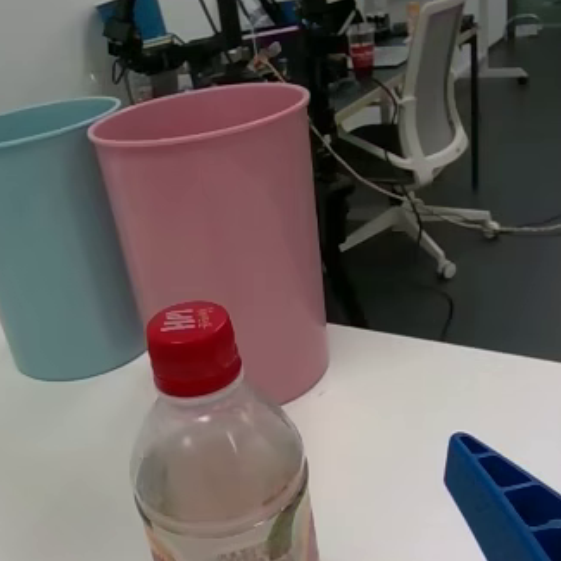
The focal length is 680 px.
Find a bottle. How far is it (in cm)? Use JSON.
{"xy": [233, 551], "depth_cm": 23.9}
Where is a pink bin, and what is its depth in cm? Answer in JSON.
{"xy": [214, 230], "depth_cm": 45.4}
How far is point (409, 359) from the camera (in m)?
0.550
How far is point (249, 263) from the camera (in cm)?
46.7
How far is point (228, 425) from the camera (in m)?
0.236
